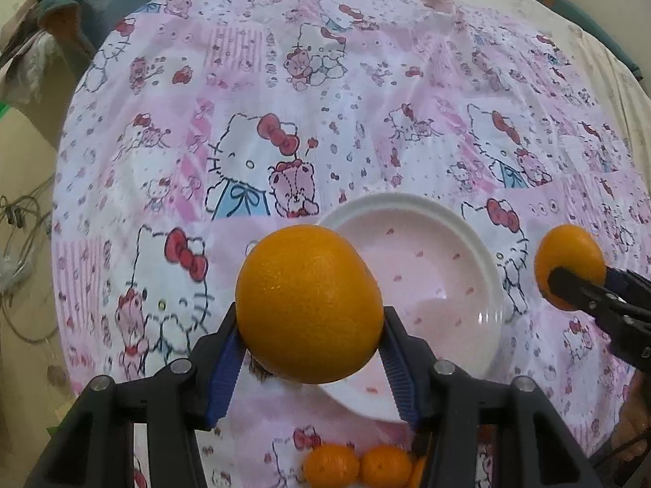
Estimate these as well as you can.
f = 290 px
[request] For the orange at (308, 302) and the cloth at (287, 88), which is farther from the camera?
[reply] the cloth
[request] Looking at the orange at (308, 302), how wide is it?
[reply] 2.0 in
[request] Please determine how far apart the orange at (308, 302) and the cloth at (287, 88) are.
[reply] 12.5 in
